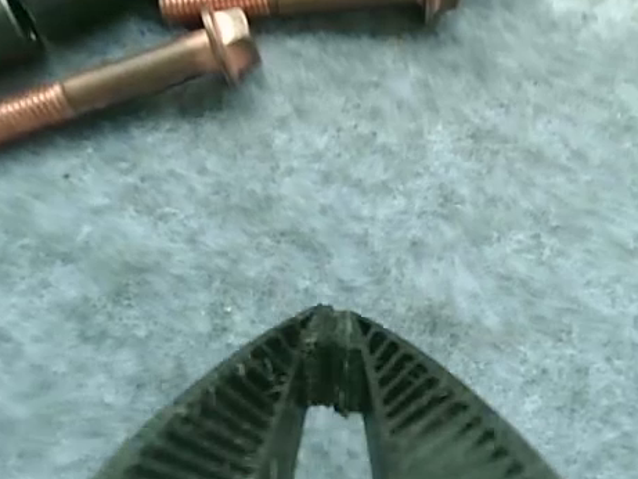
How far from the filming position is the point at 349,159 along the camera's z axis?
154 millimetres

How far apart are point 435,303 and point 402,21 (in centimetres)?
7.4

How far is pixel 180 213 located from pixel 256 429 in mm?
71

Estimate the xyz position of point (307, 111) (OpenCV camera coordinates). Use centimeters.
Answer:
(-0.3, -3.2, 15.6)

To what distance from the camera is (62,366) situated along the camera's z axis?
0.482 feet

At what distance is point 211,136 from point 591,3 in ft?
0.351

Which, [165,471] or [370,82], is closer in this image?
[165,471]

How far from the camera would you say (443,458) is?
0.088 meters

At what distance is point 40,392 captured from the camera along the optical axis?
146 millimetres

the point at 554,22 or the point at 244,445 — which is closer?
the point at 244,445

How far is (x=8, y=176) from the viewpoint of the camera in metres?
0.155

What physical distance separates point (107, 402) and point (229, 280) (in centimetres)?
3.7

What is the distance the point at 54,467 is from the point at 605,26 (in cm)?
17.0

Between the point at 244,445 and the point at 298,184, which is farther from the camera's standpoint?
the point at 298,184

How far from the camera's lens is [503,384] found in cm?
14.4

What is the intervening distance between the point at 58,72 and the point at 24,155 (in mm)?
22

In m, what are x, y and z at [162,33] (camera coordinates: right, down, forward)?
(-0.039, -0.052, 0.161)

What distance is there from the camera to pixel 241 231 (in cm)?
15.2

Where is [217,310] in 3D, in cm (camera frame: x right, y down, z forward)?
(-2.3, 1.6, 14.8)

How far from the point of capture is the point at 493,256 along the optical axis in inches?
5.88

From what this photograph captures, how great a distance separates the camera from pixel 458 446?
0.090 m
